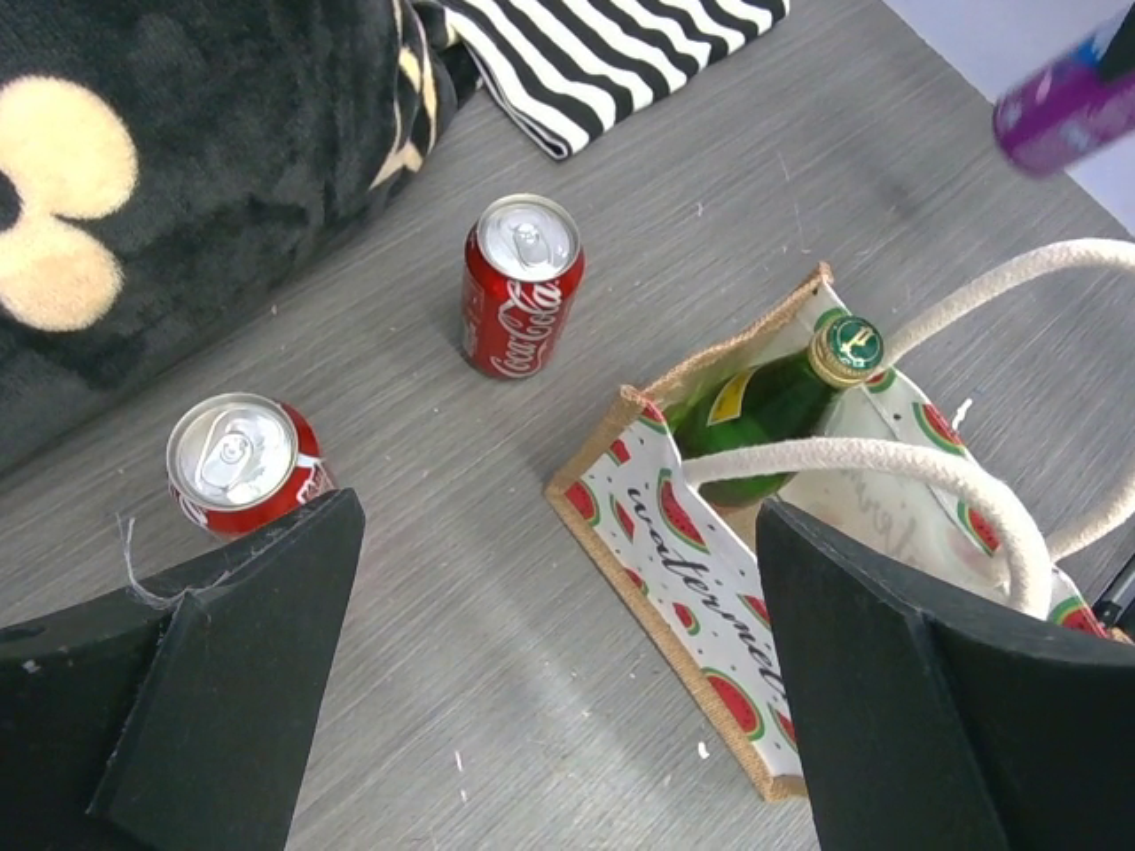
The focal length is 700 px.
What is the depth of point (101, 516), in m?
0.384
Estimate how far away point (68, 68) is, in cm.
23.5
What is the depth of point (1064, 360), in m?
0.541
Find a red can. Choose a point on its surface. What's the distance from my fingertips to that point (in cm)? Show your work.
Where the fingertips would meet: pixel (557, 508), depth ~ 14.9 cm
Red can: pixel (240, 465), depth ~ 29.5 cm
Forward = object depth - fingertip depth = 29.5 - 14.9 = 14.6 cm
Right of the fingertips ~ -13.7 cm
Down from the fingertips ~ -0.2 cm
Straight-line distance = sqrt(forward**2 + right**2 + down**2) = sqrt(14.6**2 + (-13.7)**2 + (-0.2)**2) = 20.0 cm
